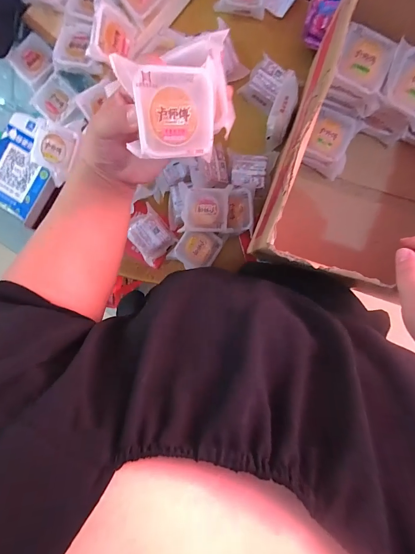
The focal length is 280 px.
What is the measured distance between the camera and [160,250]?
1.603ft

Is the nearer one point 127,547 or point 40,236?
point 127,547

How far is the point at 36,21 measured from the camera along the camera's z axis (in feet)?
1.600

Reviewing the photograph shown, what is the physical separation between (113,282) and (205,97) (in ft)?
0.736

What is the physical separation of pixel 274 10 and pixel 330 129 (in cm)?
26.5

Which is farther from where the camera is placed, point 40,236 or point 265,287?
point 40,236

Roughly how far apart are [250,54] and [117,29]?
0.715ft

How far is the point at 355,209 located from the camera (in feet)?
1.567

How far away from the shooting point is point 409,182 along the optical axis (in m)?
0.496

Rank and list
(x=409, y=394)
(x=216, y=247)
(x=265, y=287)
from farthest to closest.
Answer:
(x=216, y=247) → (x=265, y=287) → (x=409, y=394)

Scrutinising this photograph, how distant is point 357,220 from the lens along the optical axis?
0.482 meters

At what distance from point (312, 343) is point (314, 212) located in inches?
13.56

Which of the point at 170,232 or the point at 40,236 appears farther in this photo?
the point at 170,232

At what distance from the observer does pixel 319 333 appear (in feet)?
0.704

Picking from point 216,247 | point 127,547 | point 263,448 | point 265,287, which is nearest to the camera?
point 127,547

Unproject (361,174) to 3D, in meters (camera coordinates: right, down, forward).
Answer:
(0.280, -0.186, 0.514)

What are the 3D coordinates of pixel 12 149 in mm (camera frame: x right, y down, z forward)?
(-362, -236, 524)

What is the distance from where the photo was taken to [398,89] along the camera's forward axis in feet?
1.198

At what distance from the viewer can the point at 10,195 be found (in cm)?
52.7

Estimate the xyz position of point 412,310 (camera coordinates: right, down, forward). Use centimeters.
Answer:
(19.3, 3.2, 26.6)

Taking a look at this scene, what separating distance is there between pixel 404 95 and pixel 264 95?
0.204 metres

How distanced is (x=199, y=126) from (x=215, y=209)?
20.1cm

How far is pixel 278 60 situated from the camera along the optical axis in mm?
481
